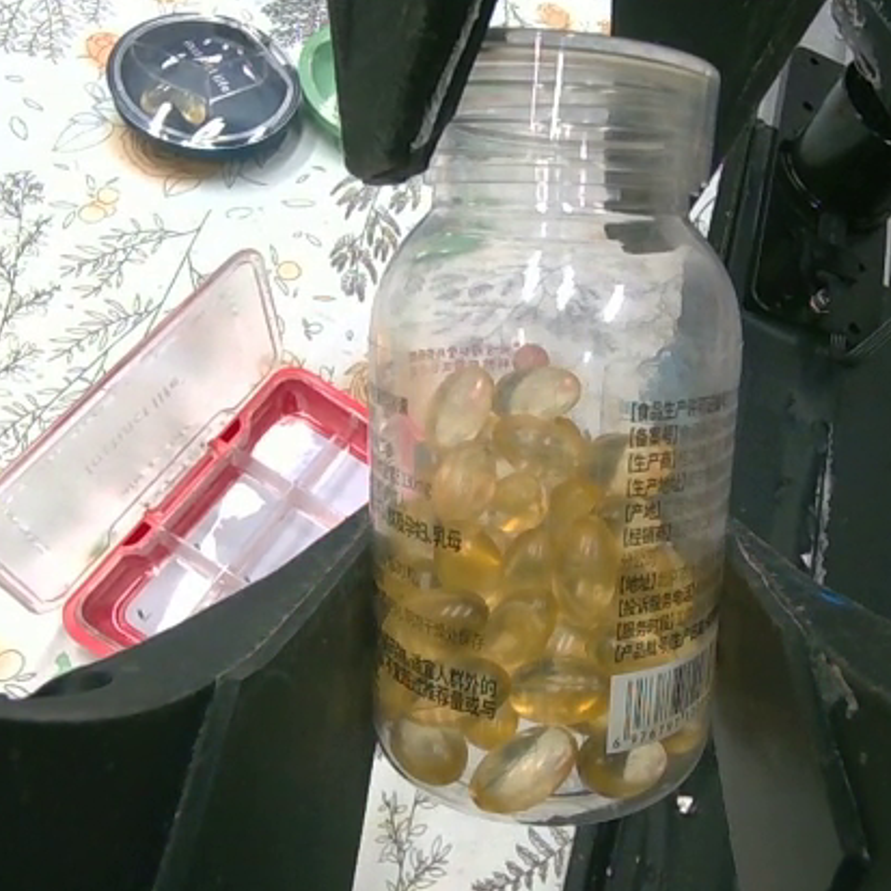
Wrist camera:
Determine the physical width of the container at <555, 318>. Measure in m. 0.046m
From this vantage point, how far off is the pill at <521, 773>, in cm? 10.4cm
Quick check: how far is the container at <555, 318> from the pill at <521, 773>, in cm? 5.6cm
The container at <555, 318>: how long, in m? 0.093m
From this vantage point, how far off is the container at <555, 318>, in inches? 3.8in
